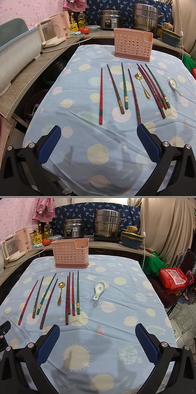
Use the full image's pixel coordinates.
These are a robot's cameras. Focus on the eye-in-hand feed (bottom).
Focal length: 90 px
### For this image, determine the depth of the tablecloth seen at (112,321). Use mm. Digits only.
250

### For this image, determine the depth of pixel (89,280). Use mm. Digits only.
382

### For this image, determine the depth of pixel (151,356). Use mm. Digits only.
60

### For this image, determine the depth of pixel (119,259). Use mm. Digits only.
576

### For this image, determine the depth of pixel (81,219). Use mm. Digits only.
794

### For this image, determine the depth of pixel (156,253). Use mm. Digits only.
1068

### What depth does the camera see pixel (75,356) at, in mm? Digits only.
176

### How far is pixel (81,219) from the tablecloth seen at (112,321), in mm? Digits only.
1113

